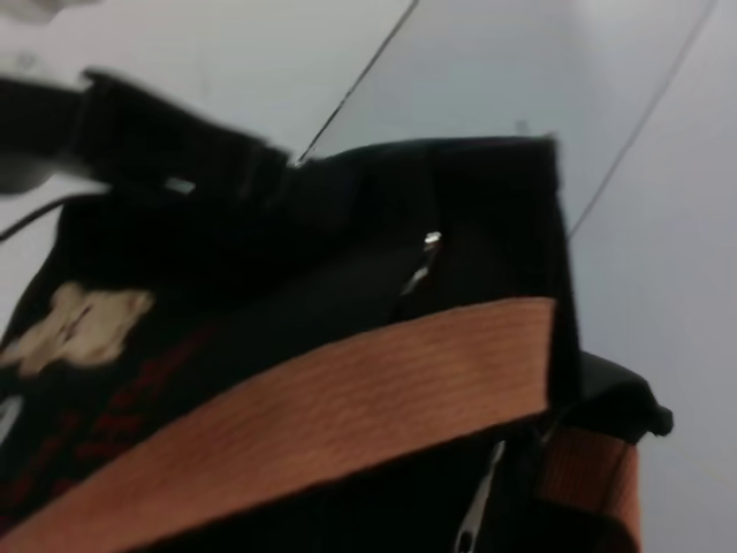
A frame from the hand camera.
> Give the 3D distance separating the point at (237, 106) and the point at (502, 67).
The distance of the point at (237, 106) from the point at (502, 67) is about 11.3 inches.
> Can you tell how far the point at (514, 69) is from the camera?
The photo places the point at (514, 69) at a depth of 28.3 inches.
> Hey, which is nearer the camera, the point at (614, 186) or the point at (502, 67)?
From the camera's viewpoint, the closer of the point at (614, 186) and the point at (502, 67) is the point at (614, 186).
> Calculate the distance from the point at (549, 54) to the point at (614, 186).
The distance of the point at (549, 54) from the point at (614, 186) is about 6.9 inches.
